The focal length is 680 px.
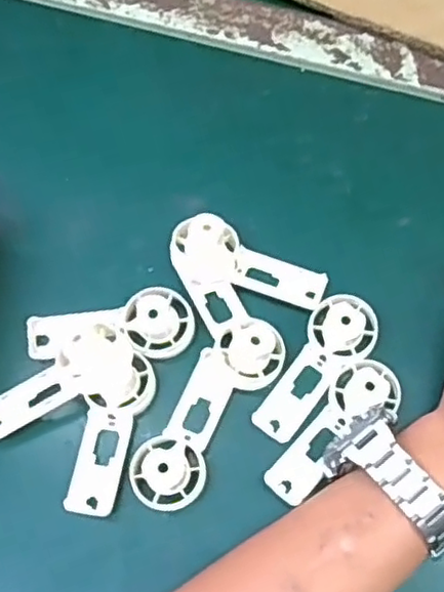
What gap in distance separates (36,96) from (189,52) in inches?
4.08

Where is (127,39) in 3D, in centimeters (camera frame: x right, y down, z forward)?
(-6.0, -16.8, 49.1)

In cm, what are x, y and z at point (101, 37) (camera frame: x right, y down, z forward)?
(-7.7, -16.9, 49.3)

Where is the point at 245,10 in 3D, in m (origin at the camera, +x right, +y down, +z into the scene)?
(0.019, -0.192, 0.495)

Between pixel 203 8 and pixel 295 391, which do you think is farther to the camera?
pixel 203 8

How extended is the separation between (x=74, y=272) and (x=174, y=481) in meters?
0.150

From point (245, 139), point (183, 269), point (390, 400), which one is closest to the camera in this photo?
point (390, 400)

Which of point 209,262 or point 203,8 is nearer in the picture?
point 209,262

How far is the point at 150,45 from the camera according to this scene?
489 mm

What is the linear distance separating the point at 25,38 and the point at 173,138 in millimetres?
121

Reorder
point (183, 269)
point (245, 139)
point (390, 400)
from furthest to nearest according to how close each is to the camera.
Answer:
1. point (245, 139)
2. point (183, 269)
3. point (390, 400)

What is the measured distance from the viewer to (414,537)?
0.301 meters

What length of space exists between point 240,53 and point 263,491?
11.44 inches

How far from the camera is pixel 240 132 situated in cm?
45.9

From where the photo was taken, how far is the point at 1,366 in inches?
16.08

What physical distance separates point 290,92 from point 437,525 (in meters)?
0.296

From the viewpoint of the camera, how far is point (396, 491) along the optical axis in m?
0.306

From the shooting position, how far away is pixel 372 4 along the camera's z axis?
0.475m

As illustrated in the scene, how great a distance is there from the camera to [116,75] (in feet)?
1.583

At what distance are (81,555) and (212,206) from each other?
0.222 m

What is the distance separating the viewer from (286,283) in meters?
0.409

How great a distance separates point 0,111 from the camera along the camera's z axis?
469mm

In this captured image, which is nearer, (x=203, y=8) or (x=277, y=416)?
(x=277, y=416)
